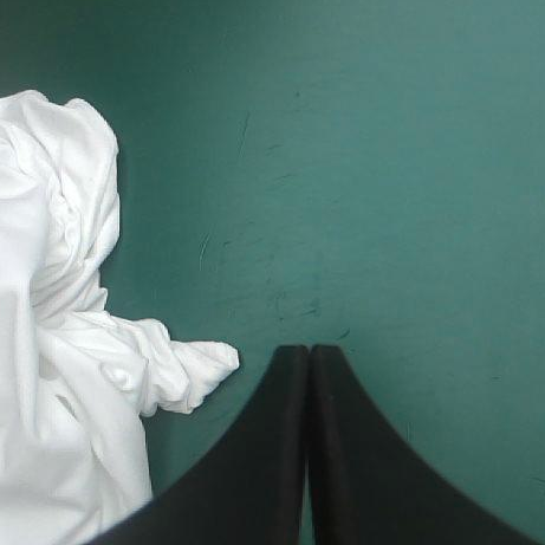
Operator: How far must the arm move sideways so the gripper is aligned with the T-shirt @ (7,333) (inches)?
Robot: 6.1 inches to the left
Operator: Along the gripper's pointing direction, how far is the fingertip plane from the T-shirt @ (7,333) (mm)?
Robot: 165 millimeters
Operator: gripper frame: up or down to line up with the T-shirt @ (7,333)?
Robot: down
